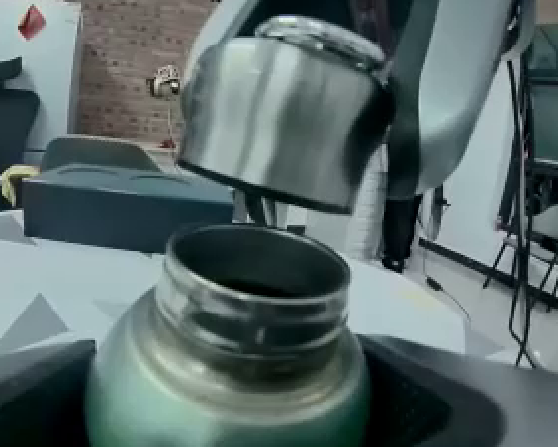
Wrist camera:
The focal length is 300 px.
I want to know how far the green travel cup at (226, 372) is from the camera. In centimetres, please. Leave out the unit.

6.0

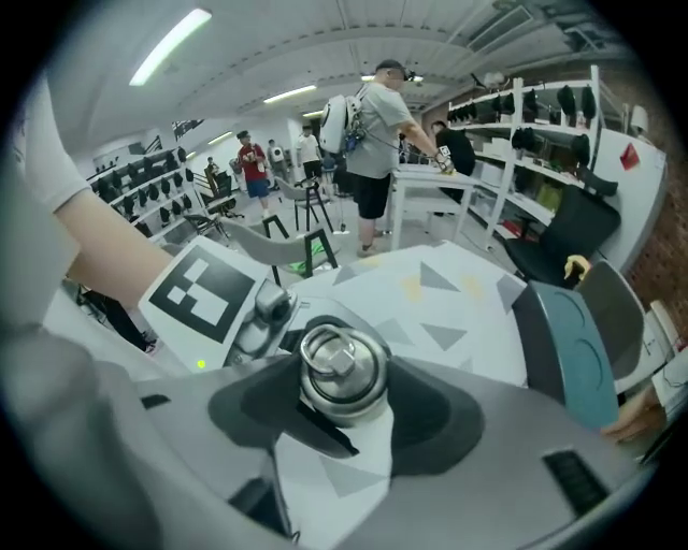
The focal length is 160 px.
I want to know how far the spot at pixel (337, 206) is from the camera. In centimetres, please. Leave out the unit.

284.1

